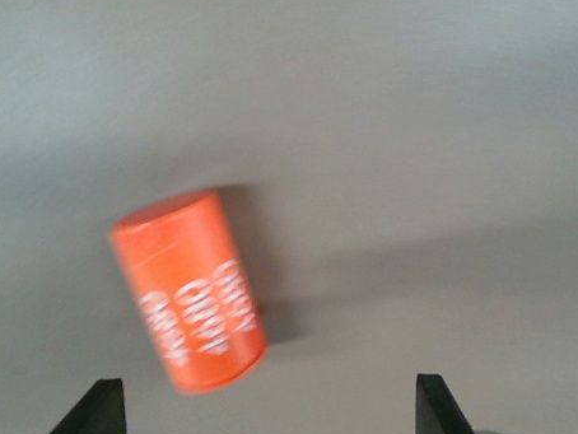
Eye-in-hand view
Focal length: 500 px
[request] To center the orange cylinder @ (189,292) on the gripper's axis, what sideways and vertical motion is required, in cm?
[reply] Left 3.8 cm, then up 2.1 cm.
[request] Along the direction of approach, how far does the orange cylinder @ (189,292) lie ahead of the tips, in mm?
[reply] 44 mm.
